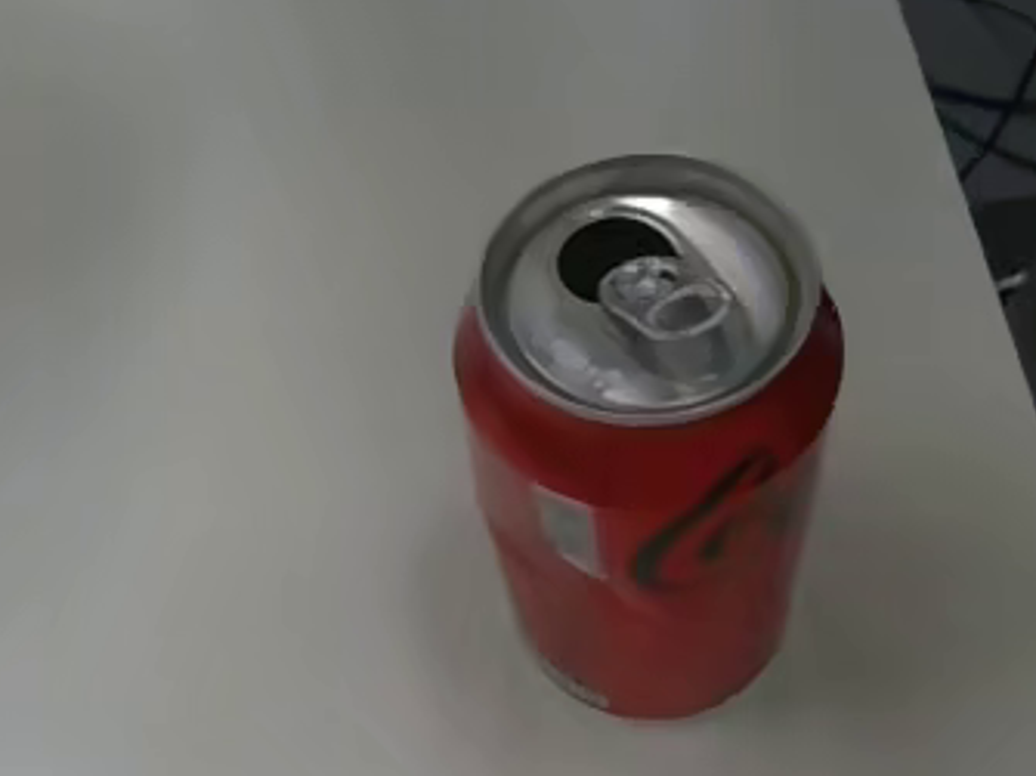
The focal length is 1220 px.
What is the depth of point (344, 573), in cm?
31.2
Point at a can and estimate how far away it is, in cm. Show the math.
Position in the image: (647, 403)
Edge pixels: (461, 392), (814, 474)
Size in pixels = √((814 − 461)² + (474 − 392)²) = 362 px
Real size ≈ 6.0 cm
Depth = focal length × real size ÷ size in pixels = 1220 × 6.0 ÷ 362 = 20.2 cm
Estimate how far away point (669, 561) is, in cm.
20.6
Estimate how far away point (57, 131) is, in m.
0.398
